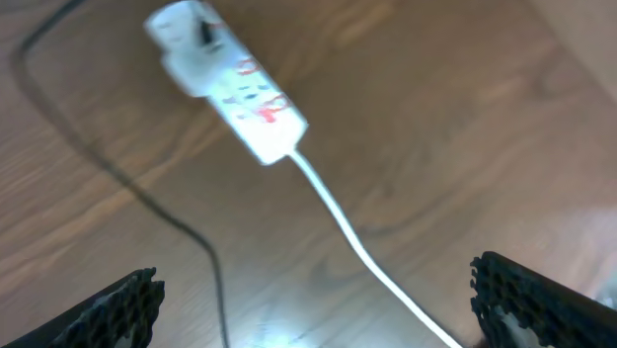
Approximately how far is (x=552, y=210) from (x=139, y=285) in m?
0.48

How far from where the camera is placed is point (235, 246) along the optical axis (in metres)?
0.35

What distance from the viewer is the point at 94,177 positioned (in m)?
0.33

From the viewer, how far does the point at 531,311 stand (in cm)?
7.1

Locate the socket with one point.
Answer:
(228, 81)

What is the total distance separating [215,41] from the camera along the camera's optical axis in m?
0.32

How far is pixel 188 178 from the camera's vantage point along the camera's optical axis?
1.142ft

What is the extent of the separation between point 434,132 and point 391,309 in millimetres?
217

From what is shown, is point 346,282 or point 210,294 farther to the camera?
point 346,282

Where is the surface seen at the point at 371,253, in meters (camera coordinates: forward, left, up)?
(0.367, -0.072, -0.091)

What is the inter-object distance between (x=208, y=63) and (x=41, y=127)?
0.642 feet

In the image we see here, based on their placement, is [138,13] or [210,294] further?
[138,13]

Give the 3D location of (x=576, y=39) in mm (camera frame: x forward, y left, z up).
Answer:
(453, -378, 190)

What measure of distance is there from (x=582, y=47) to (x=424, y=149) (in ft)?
0.95

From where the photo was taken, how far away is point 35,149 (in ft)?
1.08

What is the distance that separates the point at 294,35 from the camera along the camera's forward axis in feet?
1.28

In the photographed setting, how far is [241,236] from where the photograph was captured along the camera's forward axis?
1.142 feet

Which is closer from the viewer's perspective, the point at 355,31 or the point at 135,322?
the point at 135,322
